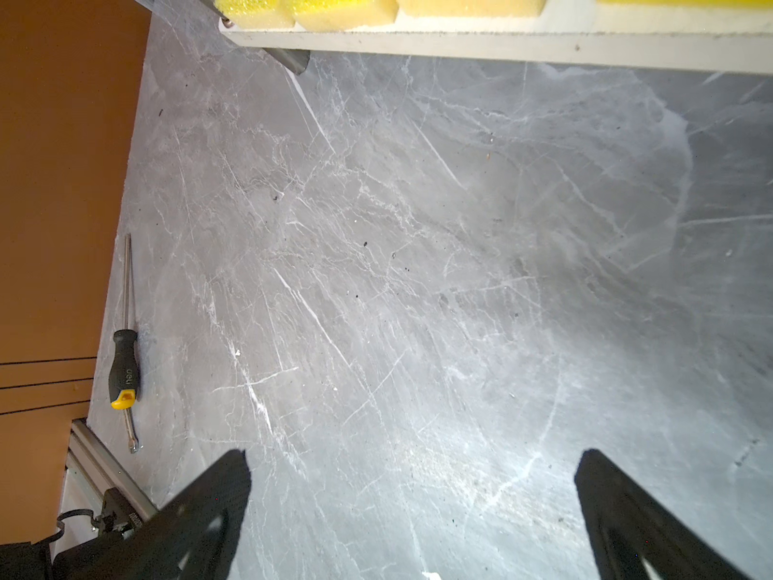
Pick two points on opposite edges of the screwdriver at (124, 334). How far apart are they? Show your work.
Physical size ≈ 25.8 cm
Edge pixels: (123, 413), (126, 234)
Size in the image = √((126 − 123)² + (413 − 234)²) = 179 px
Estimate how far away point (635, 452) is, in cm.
15.0
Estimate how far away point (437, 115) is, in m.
0.23
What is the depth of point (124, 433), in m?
0.45
